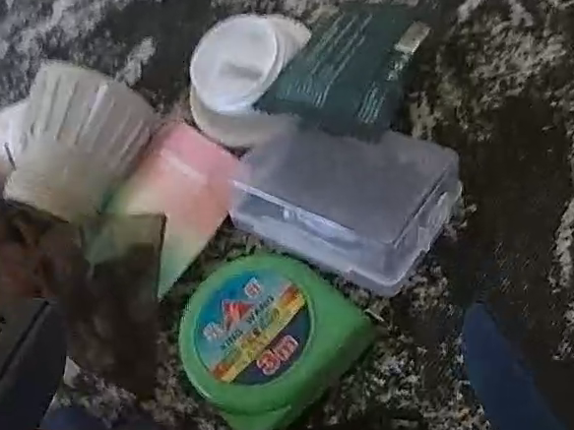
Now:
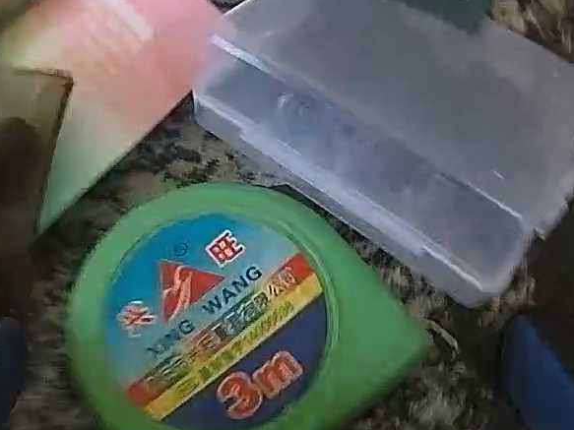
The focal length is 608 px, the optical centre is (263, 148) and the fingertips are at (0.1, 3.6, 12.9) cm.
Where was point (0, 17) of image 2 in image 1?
[113, 183]
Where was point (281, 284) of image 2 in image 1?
[284, 301]
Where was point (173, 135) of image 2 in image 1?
[226, 235]
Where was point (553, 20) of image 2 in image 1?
[454, 112]
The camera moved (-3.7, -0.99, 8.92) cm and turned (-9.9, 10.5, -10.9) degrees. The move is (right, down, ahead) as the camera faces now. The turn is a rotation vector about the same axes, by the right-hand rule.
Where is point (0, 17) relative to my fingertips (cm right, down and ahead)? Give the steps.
Same point in image 1: (113, 183)
Lens distortion: too large to triangulate
Depth by eye ≈ 14.4 cm
Right of the camera ≈ -6.8 cm
Down from the camera ≈ -3.4 cm
From the fingertips = (right, down, depth) - fingertips = (-6.8, -3.4, 14.4) - (0.1, 3.6, 12.9) = (-6.9, -7.0, 1.5) cm
Between the fingers? no
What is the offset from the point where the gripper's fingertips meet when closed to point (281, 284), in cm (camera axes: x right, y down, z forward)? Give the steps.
Same point in image 1: (284, 301)
Lens distortion: small
Corrected for the turn = (284, 301) rotated by (9.9, -10.5, 10.9) degrees = (154, 185)
Shift in x = 154 - 281 = -127 px
Pixels from centre = 154 - 263 = -109 px
Depth = (focal length · move right - pixels from centre · move ahead) / shift = (608 · (-3.7) - (-109) · 8.92) / (-127) = (-2249.6 - (-972.28)) / (-127) = -1277.32 / (-127) = 10.1 cm
Right of the camera = (x - centre x) · depth / focal length = (281 - 263) · 10.1 / 608 = 0.3 cm
Down from the camera = (y - centre y) · depth / focal length = (284 - 148) · 10.1 / 608 = 2.3 cm
From the fingertips = (right, down, depth) - fingertips = (0.3, 2.3, 10.1) - (0.1, 3.6, 12.9) = (0.2, -1.3, -2.8) cm
Between the fingers? no
